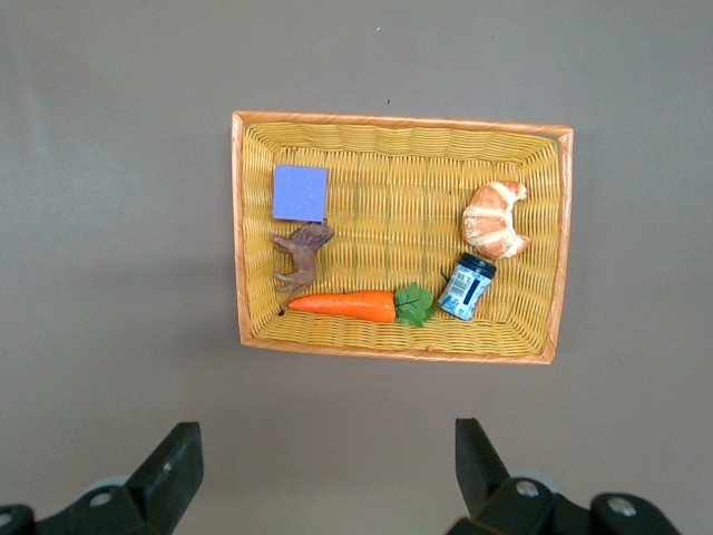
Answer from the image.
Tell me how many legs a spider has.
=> A spider has eight legs.
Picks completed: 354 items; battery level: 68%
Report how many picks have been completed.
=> 354 items have been picked so far.
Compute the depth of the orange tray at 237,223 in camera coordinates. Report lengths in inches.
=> 19.9
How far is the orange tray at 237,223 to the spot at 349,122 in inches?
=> 6.8
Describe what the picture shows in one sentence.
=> A yellow wicker basket on a grey surface holds a blue square block, a brown toy animal, a carrot, a croissant and a small jar, with black gripper parts at the bottom of the view.
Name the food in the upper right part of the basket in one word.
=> Croissant
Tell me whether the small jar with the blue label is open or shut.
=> Shut
